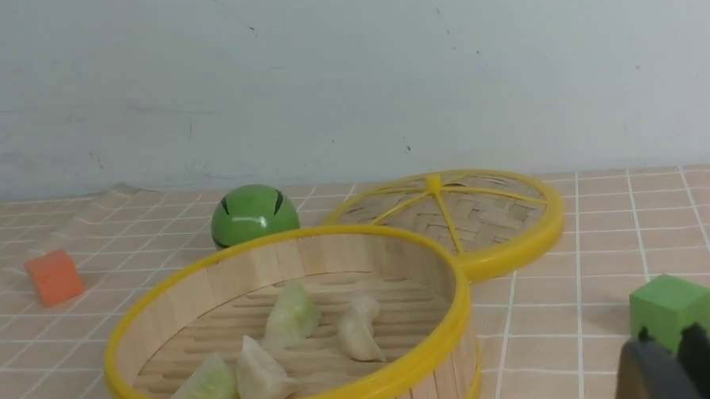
<question>Along the viewing direction, how far away is the surface at [577, 293]? Measure in mm. Tell me briefly.</question>
<answer>Depth: 521 millimeters.</answer>
<question>Estimate how far from the lens the surface at [490, 17] is. Measure in mm. Tell me briefly.</question>
<answer>The depth is 704 millimeters.</answer>
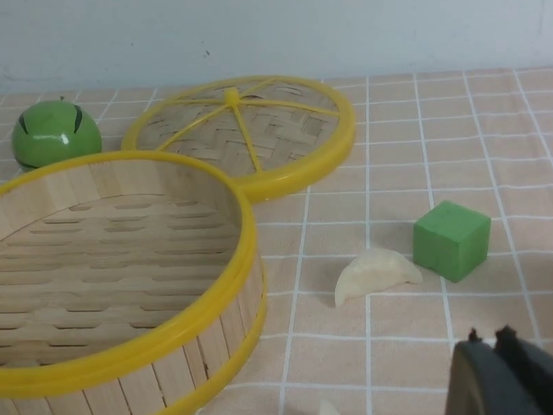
<question>Along the viewing direction, how far away is the surface at [477, 296]? Measure in mm. Tell me briefly.</question>
<answer>Depth: 408 millimeters.</answer>
<question>Estimate how far from the lens the surface at [488, 170] is. Measure in mm. Tell me briefly.</question>
<answer>The depth is 522 millimeters.</answer>
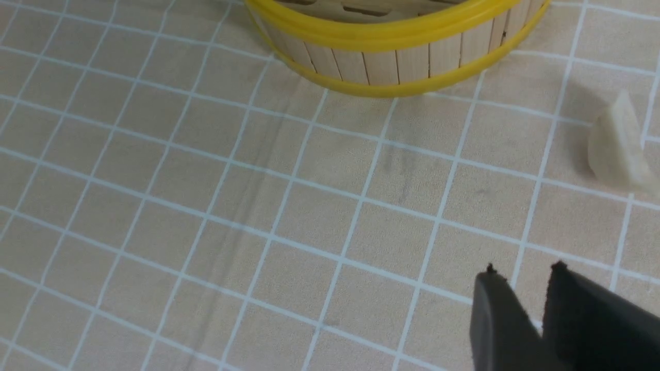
<question>Along the viewing direction, how far away is the surface at [560, 138]? Measure in mm. Tell me briefly.</question>
<answer>Depth: 280 millimeters.</answer>
<question>Estimate how far from the lens the surface at [245, 308] is. Measure in mm. Tell me briefly.</question>
<answer>The depth is 290 millimeters.</answer>
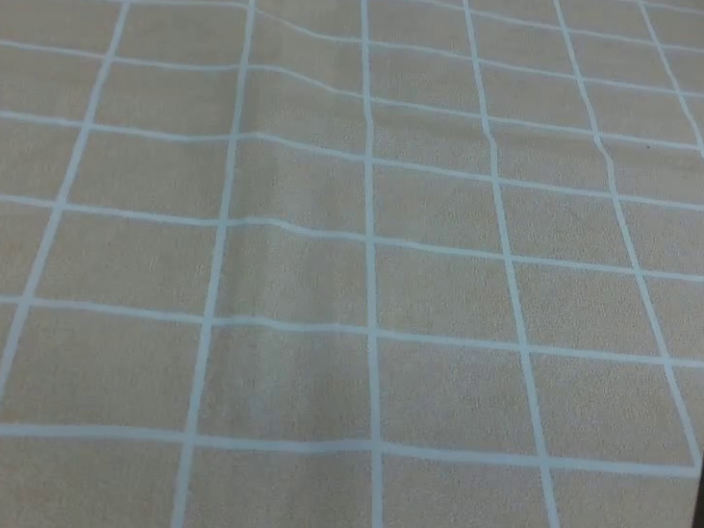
<question>Along the viewing direction, how far away is the surface at [514, 118]? Measure in mm. Tell me briefly.</question>
<answer>Depth: 358 millimeters.</answer>
<question>Estimate how far from the lens the surface at [24, 15] is. Measure in mm. Tell me briefly.</question>
<answer>The depth is 341 millimeters.</answer>
